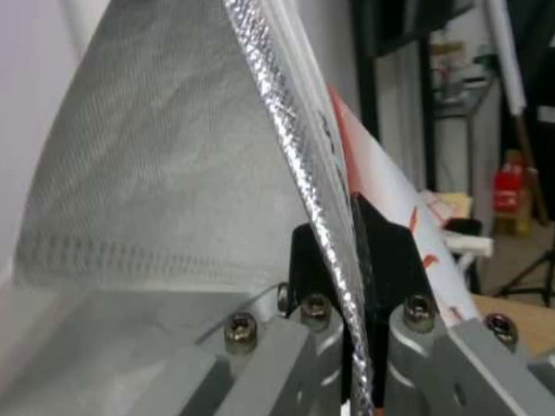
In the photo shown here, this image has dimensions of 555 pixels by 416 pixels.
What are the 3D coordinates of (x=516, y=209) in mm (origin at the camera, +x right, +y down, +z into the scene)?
(1462, 10, 2187)

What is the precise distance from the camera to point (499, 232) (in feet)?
7.496

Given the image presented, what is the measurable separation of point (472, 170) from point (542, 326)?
1.184 m

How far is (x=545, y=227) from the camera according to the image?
223.9 centimetres

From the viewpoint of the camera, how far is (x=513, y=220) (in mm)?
2221

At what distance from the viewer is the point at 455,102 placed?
1657mm

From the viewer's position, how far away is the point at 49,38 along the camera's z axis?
78.6 cm

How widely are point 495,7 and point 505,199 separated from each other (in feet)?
4.977

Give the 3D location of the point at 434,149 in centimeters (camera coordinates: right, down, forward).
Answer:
(58.5, -16.2, 135.8)

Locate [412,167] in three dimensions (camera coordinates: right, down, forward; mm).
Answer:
(477, -107, 1303)

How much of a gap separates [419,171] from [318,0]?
714 mm

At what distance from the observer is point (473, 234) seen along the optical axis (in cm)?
119.9

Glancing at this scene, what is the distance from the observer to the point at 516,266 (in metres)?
2.008

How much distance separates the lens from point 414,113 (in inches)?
50.95

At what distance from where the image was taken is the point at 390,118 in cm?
115.3
